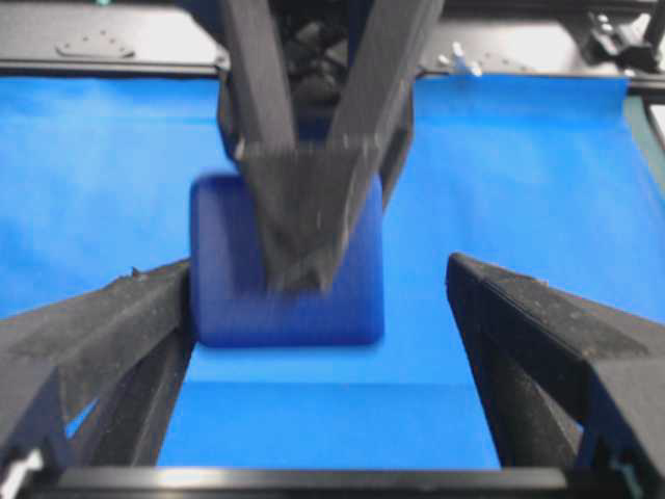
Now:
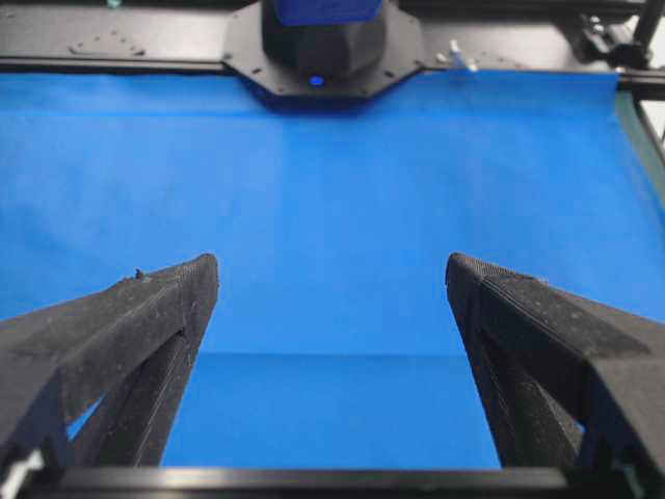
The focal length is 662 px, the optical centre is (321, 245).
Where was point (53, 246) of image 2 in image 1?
[35, 264]
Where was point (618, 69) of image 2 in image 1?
[627, 72]
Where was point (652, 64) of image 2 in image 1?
[661, 67]
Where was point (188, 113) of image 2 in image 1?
[179, 120]
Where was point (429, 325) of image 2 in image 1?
[430, 351]
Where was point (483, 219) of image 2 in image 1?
[487, 235]
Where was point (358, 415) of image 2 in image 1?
[355, 449]
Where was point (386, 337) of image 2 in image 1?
[384, 363]
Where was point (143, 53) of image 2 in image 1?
[133, 55]
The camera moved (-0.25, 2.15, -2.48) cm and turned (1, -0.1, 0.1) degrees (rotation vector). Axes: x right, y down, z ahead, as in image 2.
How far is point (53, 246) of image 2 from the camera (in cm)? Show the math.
Match in image 1: (35, 264)
Lens distortion: small
With the camera's turn undone = (35, 264) rotated by (-1, 0.1, -0.1) degrees = (36, 276)
Parallax in y = 276 − 246 = 30 px
Pixels from centre = 276 − 245 = 31 px
Depth = (focal length × move down − pixels from centre × move ahead) ÷ parallax = (662 × 2.15 − 31 × (-2.48)) ÷ 30 = (1423.3 − (-76.88)) ÷ 30 = 1500.18 ÷ 30 = 50.0 cm
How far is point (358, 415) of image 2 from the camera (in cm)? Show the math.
Match in image 1: (355, 449)
Lens distortion: small
With the camera's turn undone = (355, 449) rotated by (-1, 0.1, -0.1) degrees = (357, 462)
Parallax in y = 462 − 415 = 47 px
Pixels from centre = 462 − 245 = 217 px
Depth = (focal length × move down − pixels from centre × move ahead) ÷ parallax = (662 × 2.15 − 217 × (-2.48)) ÷ 47 = (1423.3 − (-538.16)) ÷ 47 = 1961.46 ÷ 47 = 41.7 cm
